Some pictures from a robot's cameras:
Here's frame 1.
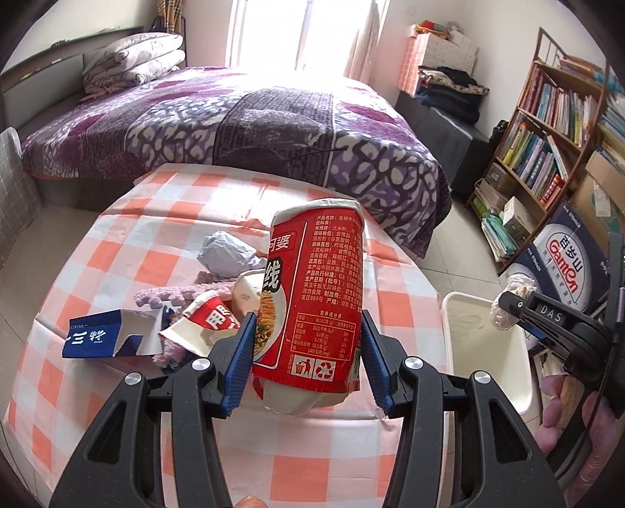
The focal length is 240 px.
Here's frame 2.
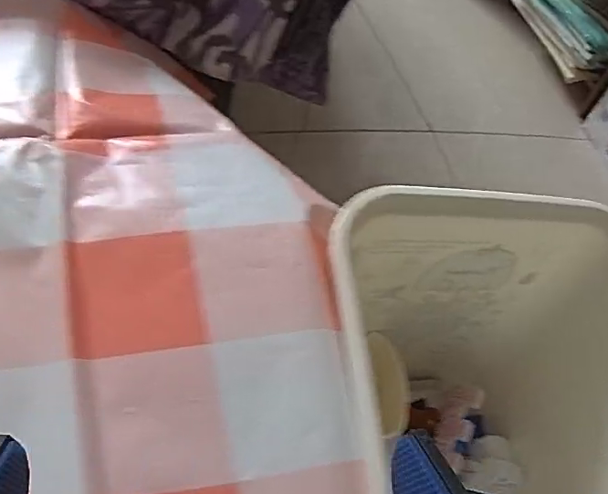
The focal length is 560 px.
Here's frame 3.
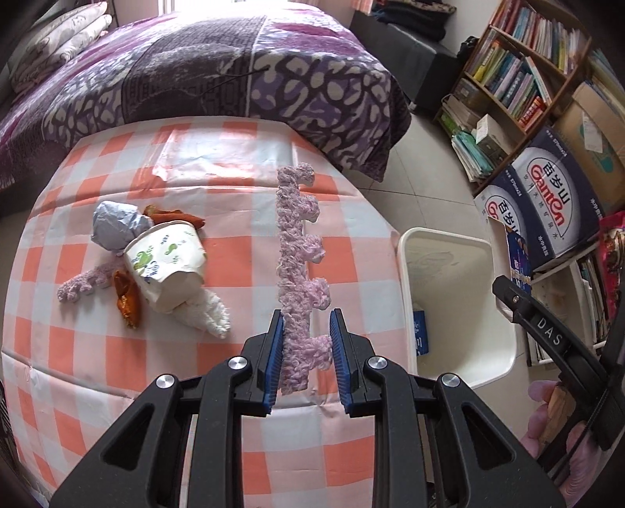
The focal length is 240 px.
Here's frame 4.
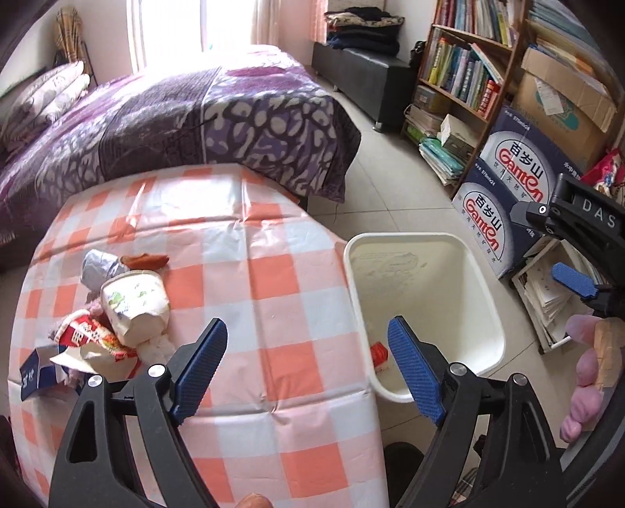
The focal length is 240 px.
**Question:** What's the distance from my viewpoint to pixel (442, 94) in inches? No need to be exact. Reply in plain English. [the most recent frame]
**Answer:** That's 30 in.

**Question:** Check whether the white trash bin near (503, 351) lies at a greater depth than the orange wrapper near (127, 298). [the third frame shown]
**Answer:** yep

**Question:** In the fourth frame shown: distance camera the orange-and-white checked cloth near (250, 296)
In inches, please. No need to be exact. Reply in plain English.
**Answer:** The orange-and-white checked cloth near (250, 296) sits about 10 in away.

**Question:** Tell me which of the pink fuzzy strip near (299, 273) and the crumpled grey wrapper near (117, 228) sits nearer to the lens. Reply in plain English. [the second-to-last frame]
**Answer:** The pink fuzzy strip is nearer.

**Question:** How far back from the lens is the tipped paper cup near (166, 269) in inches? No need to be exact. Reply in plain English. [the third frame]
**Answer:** About 7 in from the camera.

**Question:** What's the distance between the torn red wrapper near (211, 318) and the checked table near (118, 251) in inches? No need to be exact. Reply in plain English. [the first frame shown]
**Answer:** Roughly 10 in.

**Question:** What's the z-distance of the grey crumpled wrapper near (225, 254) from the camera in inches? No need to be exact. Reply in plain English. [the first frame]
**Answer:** It's 11 in away.

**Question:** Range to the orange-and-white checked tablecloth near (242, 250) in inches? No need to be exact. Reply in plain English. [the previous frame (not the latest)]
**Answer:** Roughly 10 in.

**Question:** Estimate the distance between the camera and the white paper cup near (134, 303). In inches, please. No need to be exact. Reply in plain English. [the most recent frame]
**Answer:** The depth is 7 in.

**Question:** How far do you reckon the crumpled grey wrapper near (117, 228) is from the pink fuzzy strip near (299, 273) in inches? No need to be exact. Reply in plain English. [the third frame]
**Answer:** Best guess: 8 in.

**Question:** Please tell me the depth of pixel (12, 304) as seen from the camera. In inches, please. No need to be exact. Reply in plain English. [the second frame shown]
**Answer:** Somewhere near 8 in.

